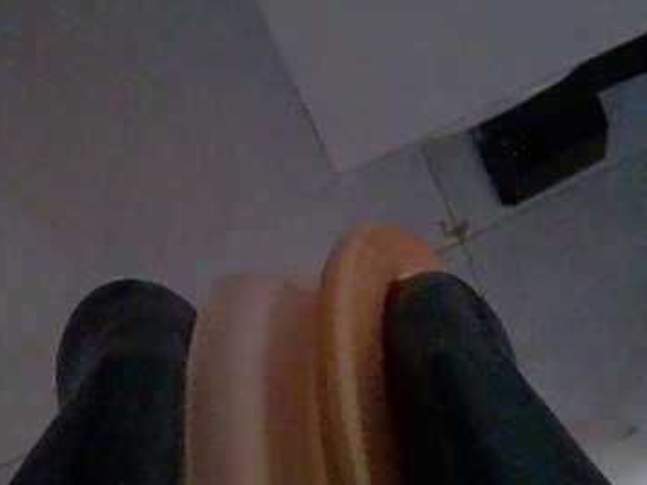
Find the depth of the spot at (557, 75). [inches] Its depth is about 13.6 inches.
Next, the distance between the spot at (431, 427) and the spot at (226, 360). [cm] I get 2.2 centimeters.
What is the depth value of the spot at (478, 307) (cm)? Estimated at 9.2 centimeters.
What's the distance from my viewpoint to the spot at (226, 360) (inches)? Estimated at 3.0 inches.
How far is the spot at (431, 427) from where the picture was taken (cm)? Around 6.9 centimeters.
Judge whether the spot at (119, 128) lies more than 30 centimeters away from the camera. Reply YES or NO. YES
